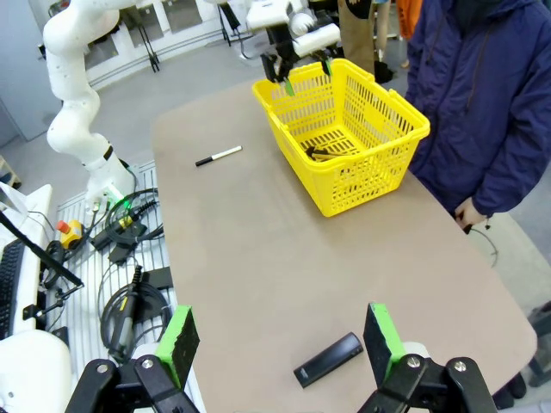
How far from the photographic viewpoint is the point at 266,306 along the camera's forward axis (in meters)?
0.558

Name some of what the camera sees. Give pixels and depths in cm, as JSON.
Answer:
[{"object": "stapler", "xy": [327, 360], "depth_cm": 43.9}, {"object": "basket", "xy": [362, 184], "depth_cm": 58.5}]

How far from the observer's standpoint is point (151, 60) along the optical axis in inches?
139.12

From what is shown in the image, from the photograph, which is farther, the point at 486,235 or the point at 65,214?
the point at 486,235

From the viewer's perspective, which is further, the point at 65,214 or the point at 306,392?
the point at 65,214

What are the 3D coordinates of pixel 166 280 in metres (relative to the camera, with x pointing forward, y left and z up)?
(0.780, 0.287, -0.176)

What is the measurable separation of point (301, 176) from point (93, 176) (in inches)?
28.09

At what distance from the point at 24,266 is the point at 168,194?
635 mm

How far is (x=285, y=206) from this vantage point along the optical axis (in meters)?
0.699

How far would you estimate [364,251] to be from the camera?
594mm

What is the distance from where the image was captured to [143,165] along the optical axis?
1130 mm

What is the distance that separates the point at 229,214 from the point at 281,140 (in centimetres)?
20.6

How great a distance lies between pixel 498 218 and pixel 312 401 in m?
1.767

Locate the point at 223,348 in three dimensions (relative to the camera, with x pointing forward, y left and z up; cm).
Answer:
(51.7, 9.2, -24.0)

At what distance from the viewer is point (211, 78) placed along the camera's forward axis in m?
3.162

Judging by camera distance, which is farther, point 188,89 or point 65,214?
point 188,89

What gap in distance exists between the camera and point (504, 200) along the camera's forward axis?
658mm

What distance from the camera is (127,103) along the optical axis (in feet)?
10.505
